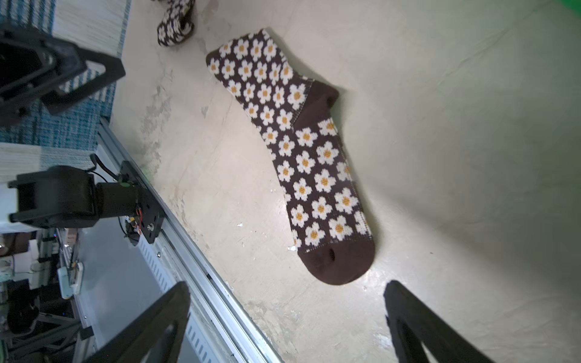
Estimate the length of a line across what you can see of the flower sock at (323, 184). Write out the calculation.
True span: about 26.8 cm
Edge pixels: (250, 33), (365, 271)
Span in pixels = sqrt((365 - 250)^2 + (271 - 33)^2) = 264 px
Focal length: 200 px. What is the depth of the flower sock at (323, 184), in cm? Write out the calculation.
Depth = focal length * true span / span in pixels = 200 * 26.8 / 264 = 20.3 cm
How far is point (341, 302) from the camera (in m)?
0.192
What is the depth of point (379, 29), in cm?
17.4
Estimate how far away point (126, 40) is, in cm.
47.7
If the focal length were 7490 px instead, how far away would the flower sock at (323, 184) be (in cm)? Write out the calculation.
Depth = focal length * true span / span in pixels = 7490 * 26.8 / 264 = 760.3 cm
